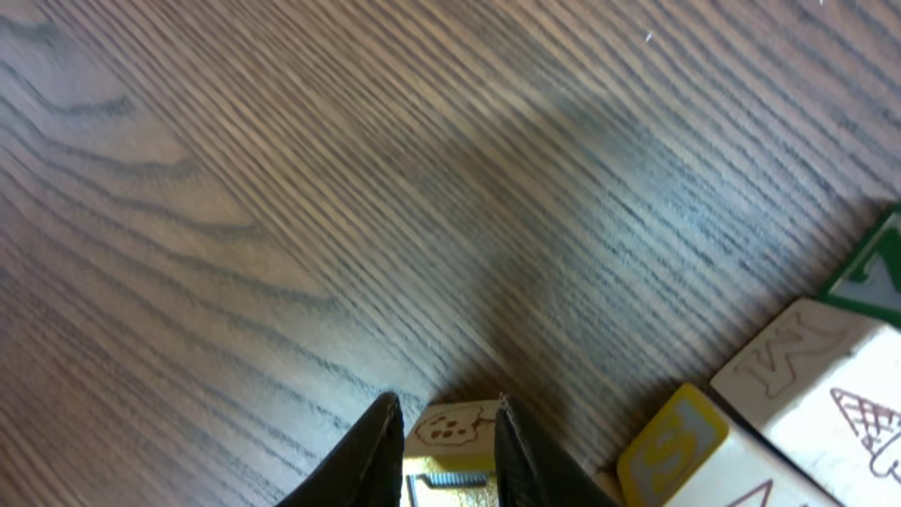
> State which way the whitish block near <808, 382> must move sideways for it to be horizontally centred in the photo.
left
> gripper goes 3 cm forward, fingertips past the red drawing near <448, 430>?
Yep
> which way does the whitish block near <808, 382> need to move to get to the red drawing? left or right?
left
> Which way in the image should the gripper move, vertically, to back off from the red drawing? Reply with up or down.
up
